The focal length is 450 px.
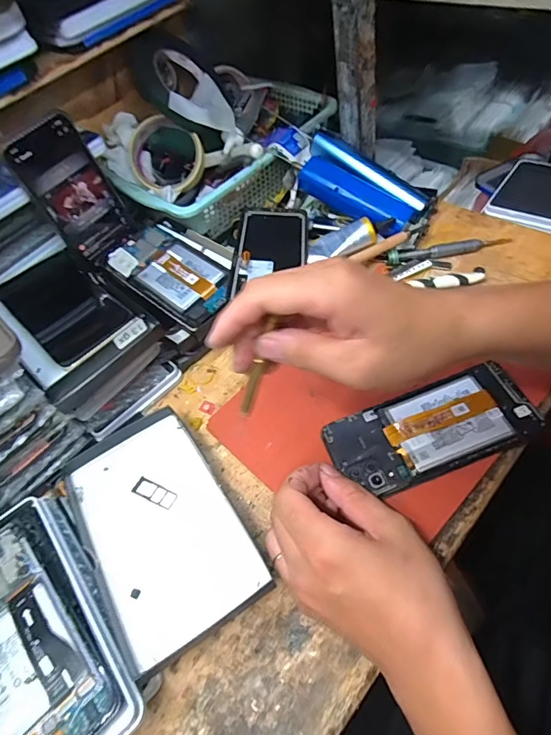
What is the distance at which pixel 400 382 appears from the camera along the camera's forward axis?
0.849 ft

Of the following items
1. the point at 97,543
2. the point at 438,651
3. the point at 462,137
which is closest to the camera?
the point at 438,651

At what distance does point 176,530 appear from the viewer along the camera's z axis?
34.2 centimetres

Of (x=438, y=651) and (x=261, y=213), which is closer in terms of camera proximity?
(x=438, y=651)

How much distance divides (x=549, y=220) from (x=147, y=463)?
46.5cm

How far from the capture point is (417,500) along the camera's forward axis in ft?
1.105

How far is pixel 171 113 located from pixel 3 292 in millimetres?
269

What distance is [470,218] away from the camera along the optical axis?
50.4 centimetres

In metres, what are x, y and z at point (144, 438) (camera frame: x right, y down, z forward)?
(-0.114, 0.061, 0.394)

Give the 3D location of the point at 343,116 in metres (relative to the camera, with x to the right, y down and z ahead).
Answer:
(0.075, -0.275, 0.498)

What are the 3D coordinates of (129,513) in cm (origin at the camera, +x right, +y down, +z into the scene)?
(-11.4, 11.4, 35.4)

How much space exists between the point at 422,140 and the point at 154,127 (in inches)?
18.30

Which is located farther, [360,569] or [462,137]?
[462,137]

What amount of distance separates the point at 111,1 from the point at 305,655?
0.581 meters

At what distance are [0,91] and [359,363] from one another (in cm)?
41.5

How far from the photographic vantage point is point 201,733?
0.928 ft

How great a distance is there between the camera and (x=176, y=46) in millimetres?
543

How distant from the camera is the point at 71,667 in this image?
0.275m

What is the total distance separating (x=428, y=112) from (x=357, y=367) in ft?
2.319

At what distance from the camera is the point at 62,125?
426 mm

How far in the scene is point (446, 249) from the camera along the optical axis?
1.543 ft

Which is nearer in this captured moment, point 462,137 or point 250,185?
point 250,185

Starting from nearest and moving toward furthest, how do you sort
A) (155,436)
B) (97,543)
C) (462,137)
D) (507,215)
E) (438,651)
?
(438,651)
(97,543)
(155,436)
(507,215)
(462,137)
